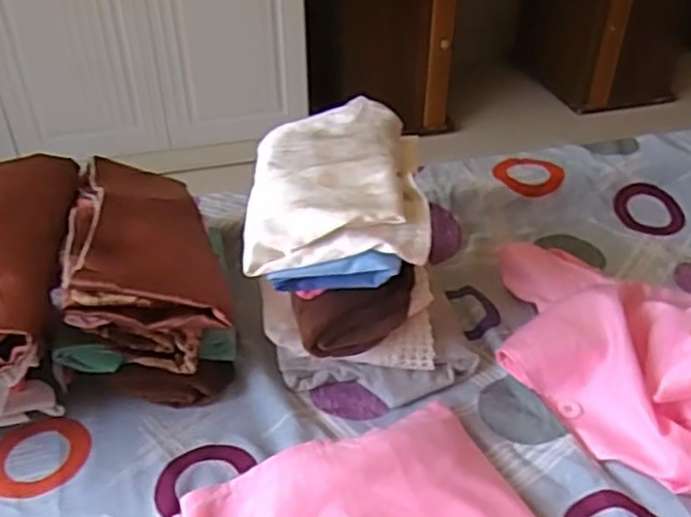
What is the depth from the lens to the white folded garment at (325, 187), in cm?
71.7
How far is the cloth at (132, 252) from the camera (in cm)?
74.7
